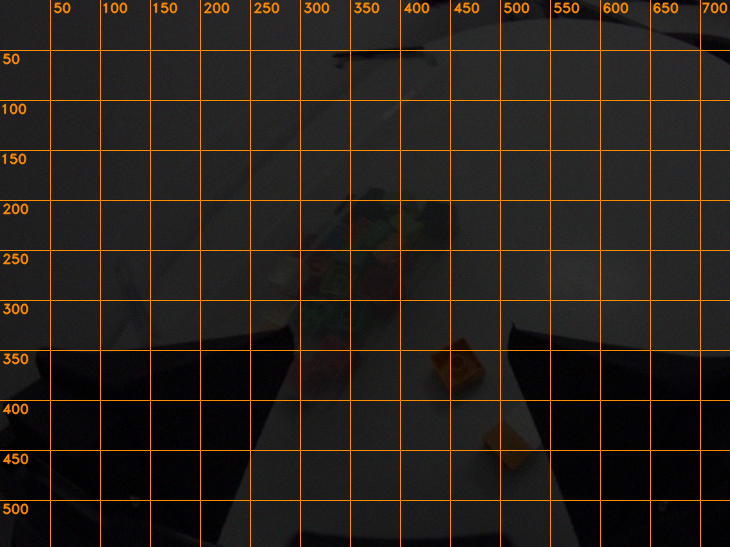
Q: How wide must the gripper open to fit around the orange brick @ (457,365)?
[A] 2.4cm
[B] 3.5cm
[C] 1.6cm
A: B
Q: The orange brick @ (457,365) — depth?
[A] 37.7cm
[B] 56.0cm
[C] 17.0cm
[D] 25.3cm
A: D
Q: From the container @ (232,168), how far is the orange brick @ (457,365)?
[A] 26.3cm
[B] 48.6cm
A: A
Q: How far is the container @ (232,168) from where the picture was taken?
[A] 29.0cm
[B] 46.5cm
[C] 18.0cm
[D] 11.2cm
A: A
